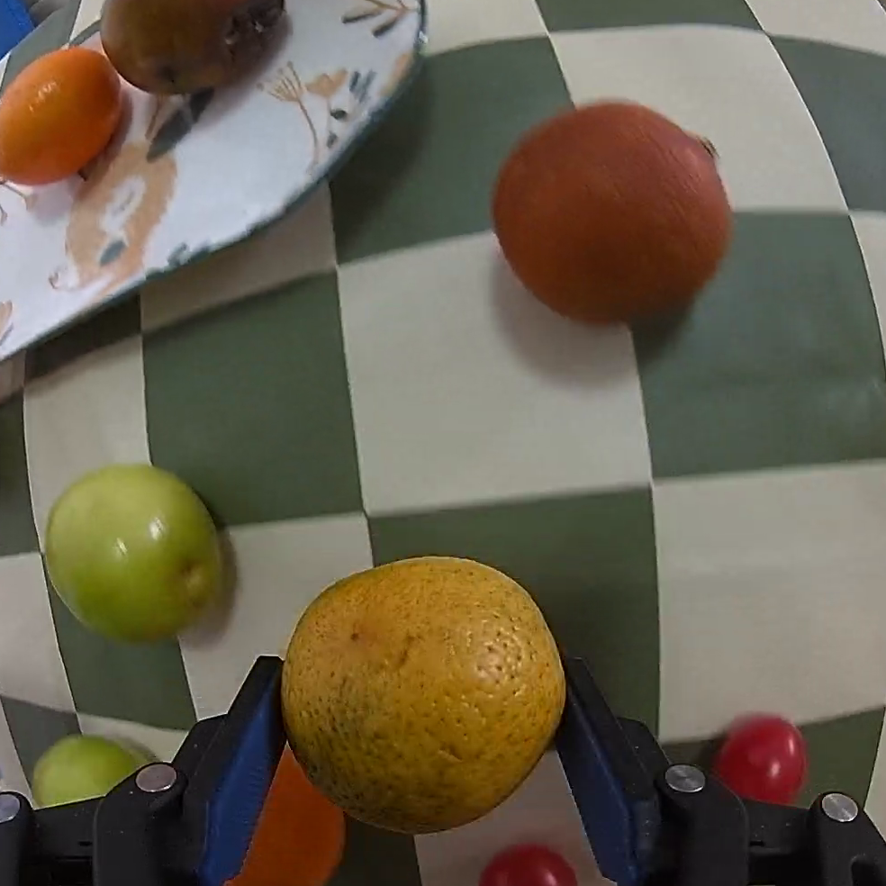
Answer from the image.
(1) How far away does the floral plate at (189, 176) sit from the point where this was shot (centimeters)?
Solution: 15.6
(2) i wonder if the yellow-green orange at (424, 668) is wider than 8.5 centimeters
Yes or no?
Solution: No
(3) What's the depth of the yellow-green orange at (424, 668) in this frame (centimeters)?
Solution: 8.8
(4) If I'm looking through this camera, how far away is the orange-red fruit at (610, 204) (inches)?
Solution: 3.5
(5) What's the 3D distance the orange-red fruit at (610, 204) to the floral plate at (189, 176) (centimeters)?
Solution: 14.9
